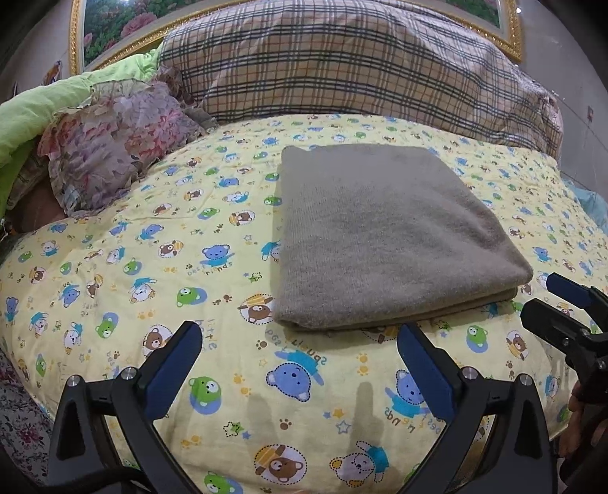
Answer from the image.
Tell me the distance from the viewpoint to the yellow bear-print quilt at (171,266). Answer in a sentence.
The depth of the yellow bear-print quilt at (171,266) is 21.2 centimetres.

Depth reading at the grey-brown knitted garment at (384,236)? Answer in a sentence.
The grey-brown knitted garment at (384,236) has a depth from the camera of 16.8 centimetres.

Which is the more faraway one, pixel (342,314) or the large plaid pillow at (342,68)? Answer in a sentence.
In terms of distance to the camera, between pixel (342,314) and the large plaid pillow at (342,68) the larger belongs to the large plaid pillow at (342,68).

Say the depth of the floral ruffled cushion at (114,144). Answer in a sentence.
The floral ruffled cushion at (114,144) appears at a camera distance of 31.3 centimetres.

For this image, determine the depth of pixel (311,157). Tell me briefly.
Pixel (311,157) is at a depth of 29.4 centimetres.

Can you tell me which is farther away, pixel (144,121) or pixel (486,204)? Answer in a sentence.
Of pixel (144,121) and pixel (486,204), the more distant from the viewpoint is pixel (144,121).

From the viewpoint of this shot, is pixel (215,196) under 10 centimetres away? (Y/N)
N.

